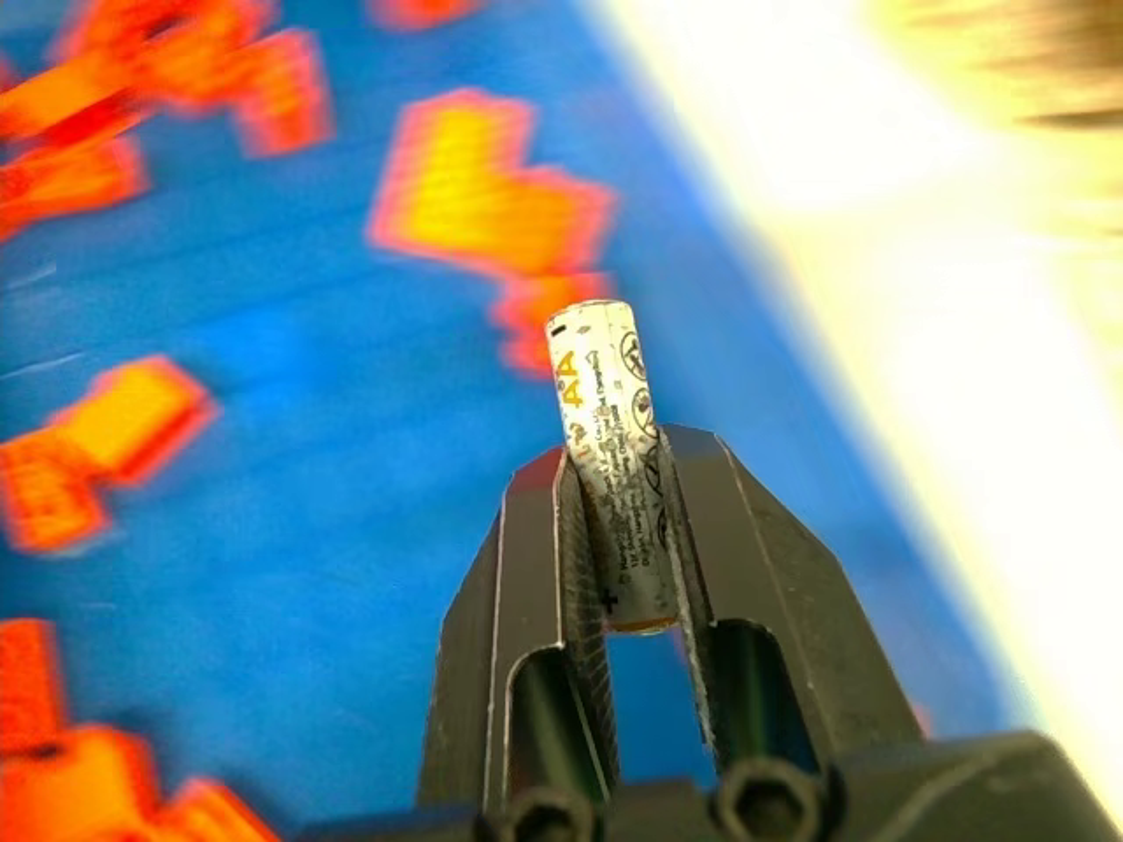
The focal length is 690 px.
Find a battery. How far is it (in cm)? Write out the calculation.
Position in the image: (593, 342)
Edges: (586, 301), (649, 632)
Apparent size = sqrt((649 - 586)^2 + (632 - 301)^2) = 337 px
Physical size: about 4.8 cm
Depth = focal length * physical size / apparent size = 690 * 4.8 / 337 = 9.8 cm
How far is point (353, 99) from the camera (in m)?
0.245
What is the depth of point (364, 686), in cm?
18.5
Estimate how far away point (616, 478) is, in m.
0.096
